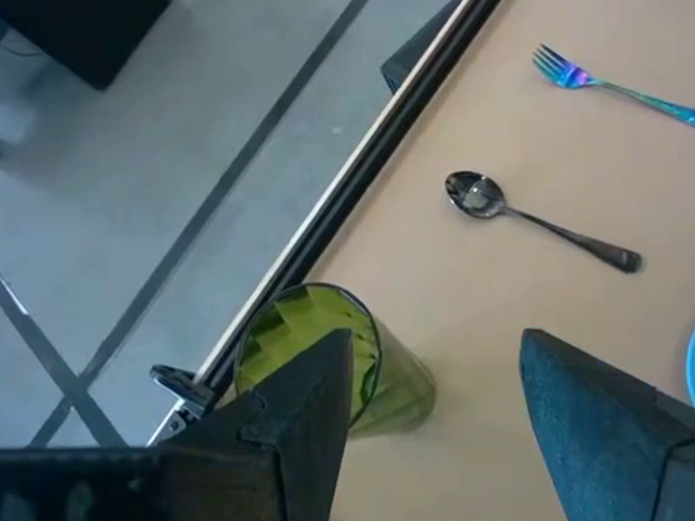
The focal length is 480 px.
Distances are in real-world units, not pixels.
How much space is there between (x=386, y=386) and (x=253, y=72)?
2.127m

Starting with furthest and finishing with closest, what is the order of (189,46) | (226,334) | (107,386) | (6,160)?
(6,160) > (189,46) > (107,386) > (226,334)

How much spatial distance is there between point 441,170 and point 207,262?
5.002ft

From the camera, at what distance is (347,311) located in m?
0.302

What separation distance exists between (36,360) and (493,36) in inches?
87.77

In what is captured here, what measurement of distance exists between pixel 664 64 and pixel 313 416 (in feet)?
1.541

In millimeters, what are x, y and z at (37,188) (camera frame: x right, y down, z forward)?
(-1540, -361, 2557)

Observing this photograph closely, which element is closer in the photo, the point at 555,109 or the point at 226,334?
the point at 555,109

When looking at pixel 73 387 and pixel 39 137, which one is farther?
pixel 39 137

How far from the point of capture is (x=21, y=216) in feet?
8.289

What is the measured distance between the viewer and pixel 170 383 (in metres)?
0.469

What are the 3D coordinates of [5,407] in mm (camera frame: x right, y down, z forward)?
(-1373, 592, 2064)

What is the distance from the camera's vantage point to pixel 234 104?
2127 mm

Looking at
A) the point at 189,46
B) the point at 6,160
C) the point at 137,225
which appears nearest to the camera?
the point at 137,225

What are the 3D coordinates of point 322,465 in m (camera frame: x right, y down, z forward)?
(-0.004, 0.034, 0.080)

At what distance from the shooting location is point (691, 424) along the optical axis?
2.33 inches

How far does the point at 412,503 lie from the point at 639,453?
352 mm

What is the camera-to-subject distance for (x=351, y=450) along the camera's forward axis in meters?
0.407

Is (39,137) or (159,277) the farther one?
(39,137)

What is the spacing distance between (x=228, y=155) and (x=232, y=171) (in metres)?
0.098

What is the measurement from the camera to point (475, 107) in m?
0.467

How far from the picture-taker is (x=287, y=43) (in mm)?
2118

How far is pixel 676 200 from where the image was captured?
1.160 ft
